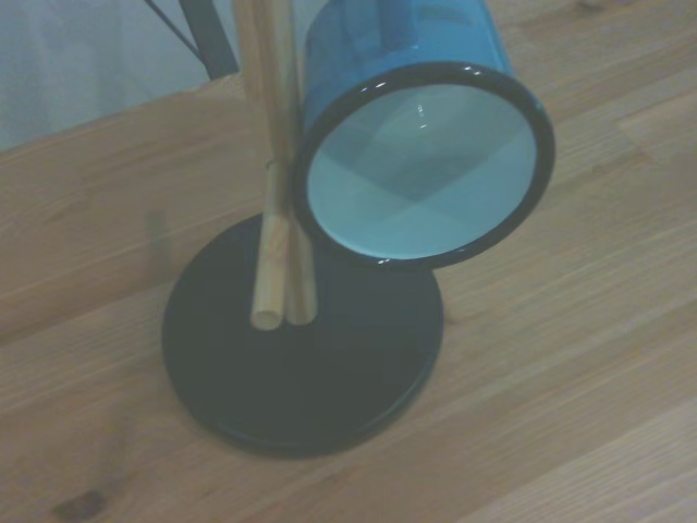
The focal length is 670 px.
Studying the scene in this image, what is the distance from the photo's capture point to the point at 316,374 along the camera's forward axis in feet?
1.141

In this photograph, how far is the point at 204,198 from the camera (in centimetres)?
44.0

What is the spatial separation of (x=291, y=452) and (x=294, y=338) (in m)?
0.060

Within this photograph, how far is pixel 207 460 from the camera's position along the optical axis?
0.339 metres

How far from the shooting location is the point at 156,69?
2.720 feet

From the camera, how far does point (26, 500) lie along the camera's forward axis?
33.2 centimetres

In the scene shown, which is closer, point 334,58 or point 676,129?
point 334,58

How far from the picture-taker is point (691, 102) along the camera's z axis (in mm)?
468

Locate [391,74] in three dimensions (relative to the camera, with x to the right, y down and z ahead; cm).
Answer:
(1.4, -5.8, 20.4)

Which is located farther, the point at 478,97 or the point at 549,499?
the point at 549,499

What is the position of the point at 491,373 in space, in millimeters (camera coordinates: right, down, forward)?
(77, 58, 357)

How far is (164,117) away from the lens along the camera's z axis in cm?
49.0

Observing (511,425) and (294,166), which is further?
(511,425)

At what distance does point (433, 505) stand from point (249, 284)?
154 mm

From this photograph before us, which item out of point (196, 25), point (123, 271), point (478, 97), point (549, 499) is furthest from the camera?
point (196, 25)

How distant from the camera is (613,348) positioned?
361mm

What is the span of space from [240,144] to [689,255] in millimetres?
295

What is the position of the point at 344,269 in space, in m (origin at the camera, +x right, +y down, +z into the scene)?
(-0.001, 0.003, 0.383)

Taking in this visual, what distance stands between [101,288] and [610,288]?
0.974 feet

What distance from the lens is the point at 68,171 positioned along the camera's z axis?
463mm

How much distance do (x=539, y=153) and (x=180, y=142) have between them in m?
0.315

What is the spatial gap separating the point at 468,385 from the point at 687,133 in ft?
0.795

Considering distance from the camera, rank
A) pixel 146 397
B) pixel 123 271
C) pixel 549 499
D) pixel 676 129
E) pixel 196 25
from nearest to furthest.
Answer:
pixel 549 499
pixel 146 397
pixel 123 271
pixel 676 129
pixel 196 25
